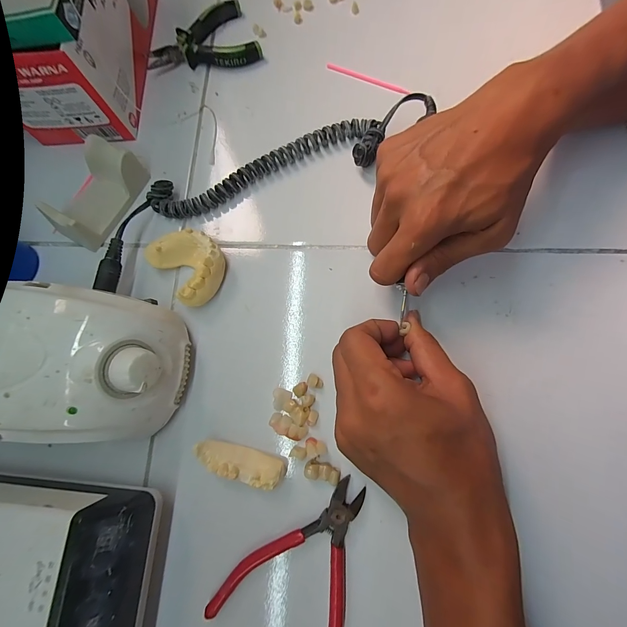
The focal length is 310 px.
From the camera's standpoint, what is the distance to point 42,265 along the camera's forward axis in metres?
0.285

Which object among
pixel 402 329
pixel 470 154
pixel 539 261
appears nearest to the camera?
pixel 470 154

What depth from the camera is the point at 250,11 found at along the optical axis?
0.332 metres

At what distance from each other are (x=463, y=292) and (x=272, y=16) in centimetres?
35.7

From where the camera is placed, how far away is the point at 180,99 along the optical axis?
313 millimetres

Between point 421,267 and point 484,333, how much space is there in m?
0.087

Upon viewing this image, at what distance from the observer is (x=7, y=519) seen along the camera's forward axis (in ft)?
0.570

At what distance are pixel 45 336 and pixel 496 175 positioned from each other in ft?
0.953

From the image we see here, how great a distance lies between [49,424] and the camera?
0.182 m

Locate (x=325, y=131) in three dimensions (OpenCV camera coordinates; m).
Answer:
(0.011, -0.166, 0.280)

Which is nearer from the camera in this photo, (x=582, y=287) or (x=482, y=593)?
(x=482, y=593)

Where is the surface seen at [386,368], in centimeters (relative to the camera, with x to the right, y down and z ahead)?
(4.3, 3.2, 17.9)

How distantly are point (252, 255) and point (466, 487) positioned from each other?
226 millimetres

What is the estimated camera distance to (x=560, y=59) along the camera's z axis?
190mm

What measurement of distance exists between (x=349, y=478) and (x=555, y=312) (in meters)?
0.210

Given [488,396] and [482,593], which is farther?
[488,396]

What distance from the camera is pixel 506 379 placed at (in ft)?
0.782

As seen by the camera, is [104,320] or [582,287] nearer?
[104,320]

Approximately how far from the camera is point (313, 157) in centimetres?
29.1

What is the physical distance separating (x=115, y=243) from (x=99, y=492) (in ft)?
0.601

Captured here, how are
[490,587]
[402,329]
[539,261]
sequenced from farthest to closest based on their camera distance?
[539,261] → [402,329] → [490,587]

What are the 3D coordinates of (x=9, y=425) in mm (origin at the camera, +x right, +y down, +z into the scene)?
(-178, 66, 179)

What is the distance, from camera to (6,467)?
227mm
